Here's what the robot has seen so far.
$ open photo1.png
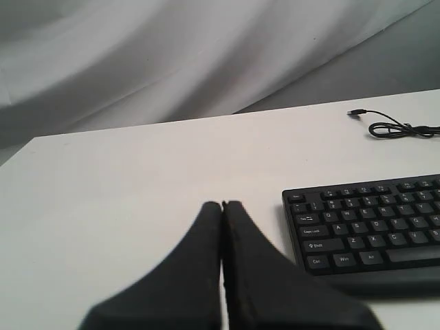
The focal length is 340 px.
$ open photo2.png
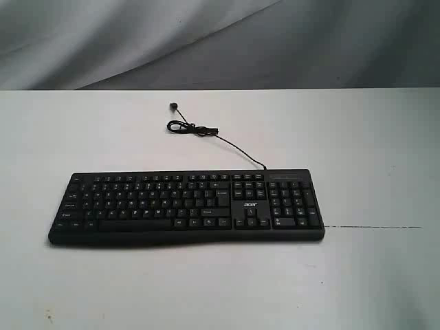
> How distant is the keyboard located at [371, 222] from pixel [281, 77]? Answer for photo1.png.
656mm
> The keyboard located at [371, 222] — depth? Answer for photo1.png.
332mm
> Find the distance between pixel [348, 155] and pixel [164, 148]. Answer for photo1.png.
301mm
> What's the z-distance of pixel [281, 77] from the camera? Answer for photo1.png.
930mm
